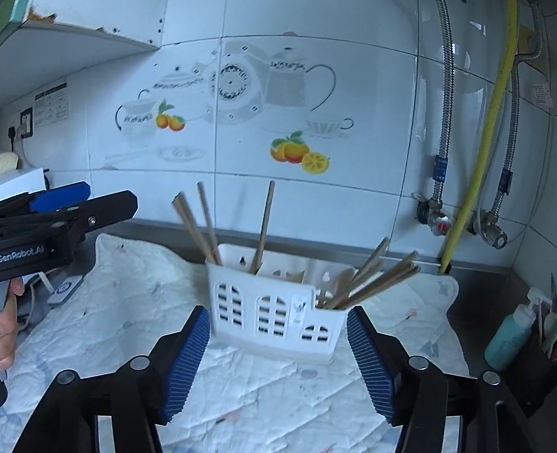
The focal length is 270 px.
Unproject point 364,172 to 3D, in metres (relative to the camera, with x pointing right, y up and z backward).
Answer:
(0.143, 0.091, -0.429)

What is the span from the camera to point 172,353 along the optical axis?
81 millimetres

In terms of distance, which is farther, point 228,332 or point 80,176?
point 80,176

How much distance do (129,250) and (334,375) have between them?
0.471 metres

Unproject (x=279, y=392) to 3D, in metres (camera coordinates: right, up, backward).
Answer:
(0.001, -0.218, -0.309)

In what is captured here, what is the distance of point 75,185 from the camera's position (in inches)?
7.39

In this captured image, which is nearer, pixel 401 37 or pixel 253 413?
pixel 253 413

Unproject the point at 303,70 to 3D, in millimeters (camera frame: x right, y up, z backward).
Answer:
(41, 251, -382)

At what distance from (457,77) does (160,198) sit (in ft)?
1.974

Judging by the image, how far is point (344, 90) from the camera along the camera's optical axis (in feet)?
1.259

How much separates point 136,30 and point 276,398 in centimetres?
59.2

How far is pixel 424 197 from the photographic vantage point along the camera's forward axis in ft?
1.388

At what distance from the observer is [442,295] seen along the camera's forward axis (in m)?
0.443

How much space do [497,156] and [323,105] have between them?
317 mm

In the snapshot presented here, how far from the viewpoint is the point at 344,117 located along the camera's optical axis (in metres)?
0.401

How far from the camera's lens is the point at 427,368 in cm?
6.9

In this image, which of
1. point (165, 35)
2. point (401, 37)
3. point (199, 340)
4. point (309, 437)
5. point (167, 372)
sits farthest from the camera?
point (165, 35)

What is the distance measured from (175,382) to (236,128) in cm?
42.4

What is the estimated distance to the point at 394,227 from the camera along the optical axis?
45.4cm

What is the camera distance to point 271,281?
1.042ft

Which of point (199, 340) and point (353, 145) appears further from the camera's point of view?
point (353, 145)

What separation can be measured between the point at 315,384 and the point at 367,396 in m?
0.076

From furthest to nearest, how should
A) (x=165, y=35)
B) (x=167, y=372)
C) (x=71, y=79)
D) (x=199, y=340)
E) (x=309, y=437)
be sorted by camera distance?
(x=71, y=79)
(x=165, y=35)
(x=309, y=437)
(x=199, y=340)
(x=167, y=372)
